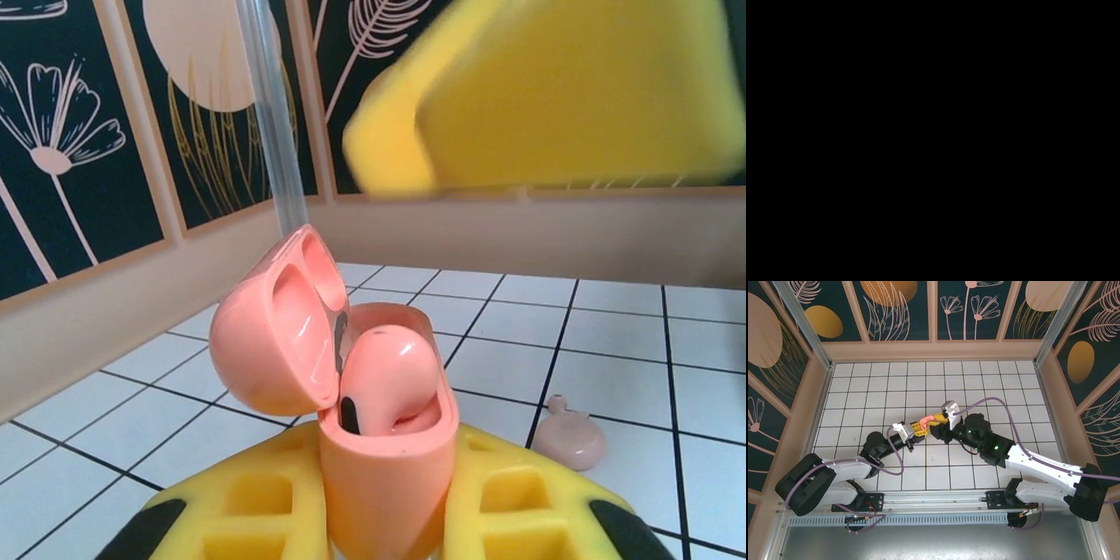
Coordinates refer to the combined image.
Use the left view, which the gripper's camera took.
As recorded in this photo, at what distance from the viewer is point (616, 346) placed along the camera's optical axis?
47.1cm

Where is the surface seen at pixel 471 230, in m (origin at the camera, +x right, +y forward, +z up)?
(0.164, 0.753, 0.085)

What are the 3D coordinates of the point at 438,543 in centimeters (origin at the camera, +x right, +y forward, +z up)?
(1.0, 6.8, -3.8)

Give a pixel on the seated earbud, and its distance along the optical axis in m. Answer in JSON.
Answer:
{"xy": [387, 374], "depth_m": 0.067}

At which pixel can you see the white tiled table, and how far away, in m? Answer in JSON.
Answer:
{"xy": [629, 351], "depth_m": 0.459}

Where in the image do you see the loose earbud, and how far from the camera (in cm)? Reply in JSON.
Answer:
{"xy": [568, 438], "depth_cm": 34.1}

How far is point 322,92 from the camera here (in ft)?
2.596

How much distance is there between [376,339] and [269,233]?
2.751ft

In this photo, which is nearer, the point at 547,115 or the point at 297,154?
the point at 547,115

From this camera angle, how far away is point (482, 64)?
6.1 centimetres

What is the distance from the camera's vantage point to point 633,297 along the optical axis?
1.859 feet

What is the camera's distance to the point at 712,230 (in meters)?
0.597

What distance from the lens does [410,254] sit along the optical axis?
82.5 cm

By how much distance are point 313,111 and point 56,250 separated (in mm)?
463

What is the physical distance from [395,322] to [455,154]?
0.110 feet

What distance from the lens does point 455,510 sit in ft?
0.198

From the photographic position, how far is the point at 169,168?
680 millimetres

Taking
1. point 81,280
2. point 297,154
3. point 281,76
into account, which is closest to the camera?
point 81,280

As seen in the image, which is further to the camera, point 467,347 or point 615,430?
point 467,347

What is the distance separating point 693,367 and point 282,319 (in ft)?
1.568
